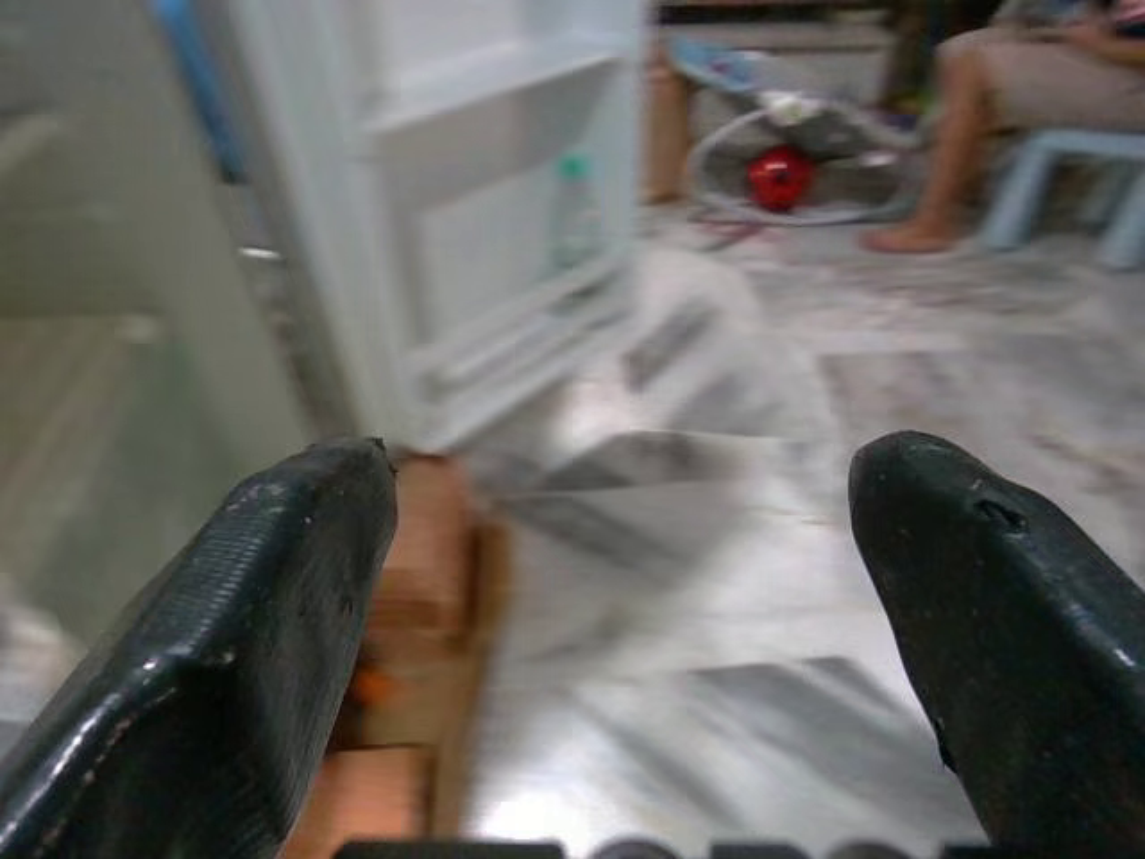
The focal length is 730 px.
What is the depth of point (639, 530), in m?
1.069
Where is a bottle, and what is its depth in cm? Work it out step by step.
Position in the image: (578, 228)
Opposite edges: (577, 156), (577, 265)
Size in pixels = 265 - 156 = 109 px
Real size: about 13.2 cm
Depth = focal length * real size / size in pixels = 730 * 13.2 / 109 = 88.4 cm
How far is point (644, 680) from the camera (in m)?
0.900
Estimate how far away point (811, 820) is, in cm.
78.7
